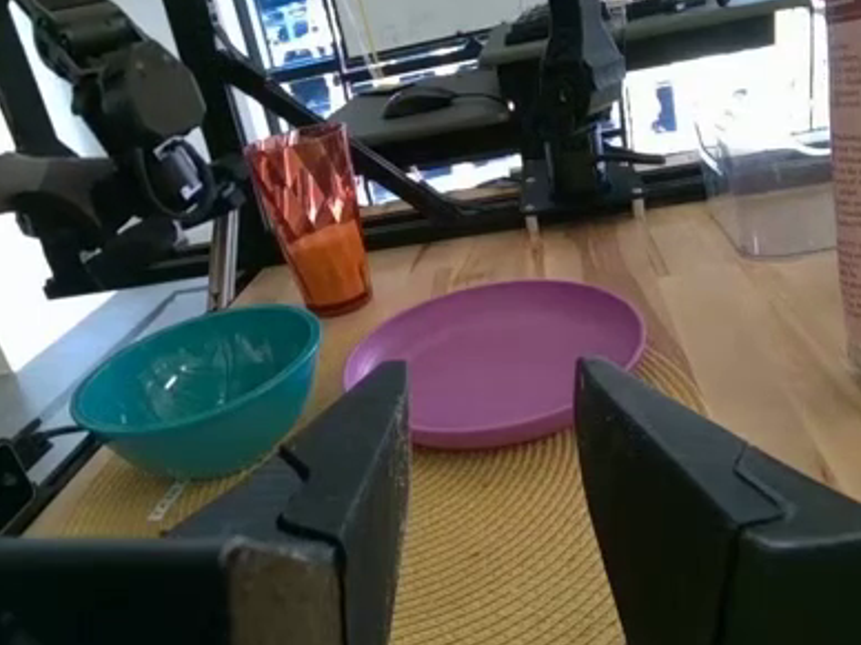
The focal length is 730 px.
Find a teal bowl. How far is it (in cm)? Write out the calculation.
Location: (207, 431)
Opposite edges: (97, 434), (314, 362)
Apparent size = sqrt((314 - 97)^2 + (434 - 362)^2) = 229 px
True size ≈ 12.2 cm
Distance from the camera = focal length * true size / apparent size = 730 * 12.2 / 229 = 38.9 cm
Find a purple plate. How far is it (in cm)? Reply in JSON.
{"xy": [489, 342], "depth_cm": 51.3}
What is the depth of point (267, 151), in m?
0.594
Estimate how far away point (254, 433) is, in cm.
40.8
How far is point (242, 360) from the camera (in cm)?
50.2
